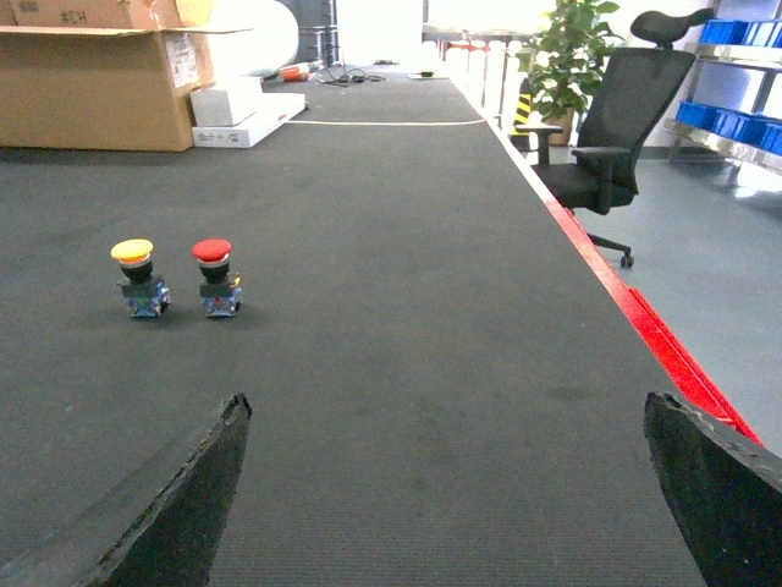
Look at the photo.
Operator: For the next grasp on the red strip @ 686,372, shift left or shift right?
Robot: right
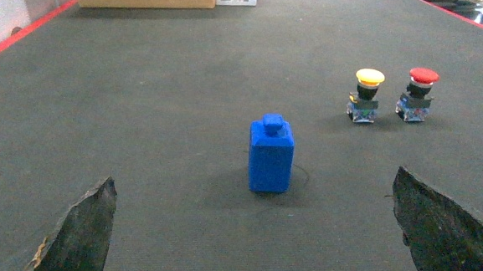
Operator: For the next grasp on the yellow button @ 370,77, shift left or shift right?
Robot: right
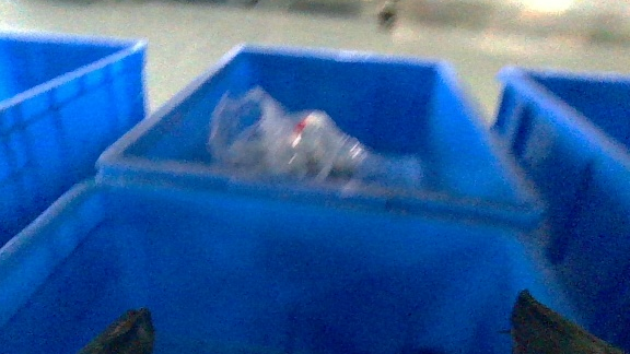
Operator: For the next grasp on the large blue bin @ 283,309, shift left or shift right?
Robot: left
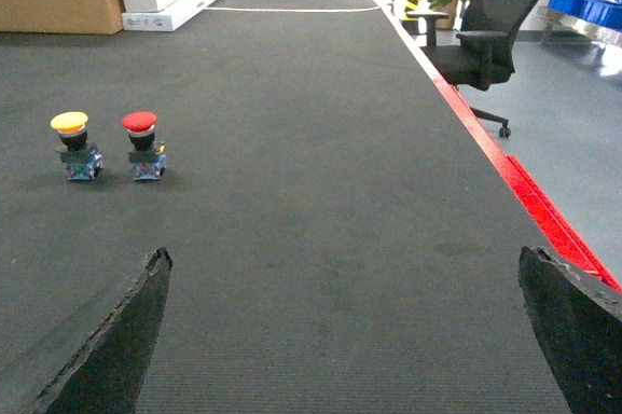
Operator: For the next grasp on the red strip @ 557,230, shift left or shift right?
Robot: right
